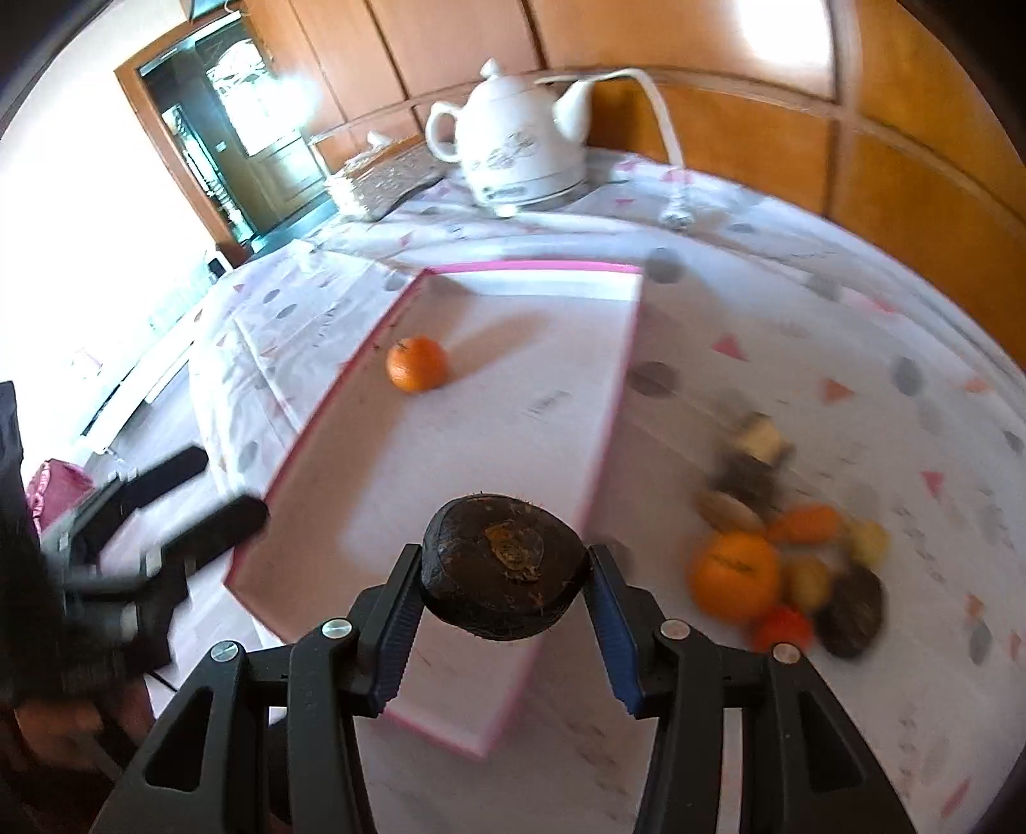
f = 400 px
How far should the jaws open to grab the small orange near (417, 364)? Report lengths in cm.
Probably around 4.2 centimetres.

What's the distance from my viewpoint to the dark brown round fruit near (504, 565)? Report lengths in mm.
Roughly 97 millimetres.

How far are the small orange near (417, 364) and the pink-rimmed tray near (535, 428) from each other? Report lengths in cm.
~8.5 centimetres

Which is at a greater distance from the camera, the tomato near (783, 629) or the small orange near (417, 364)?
The small orange is further.

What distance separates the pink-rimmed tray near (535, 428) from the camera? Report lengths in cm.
About 22.9 centimetres.

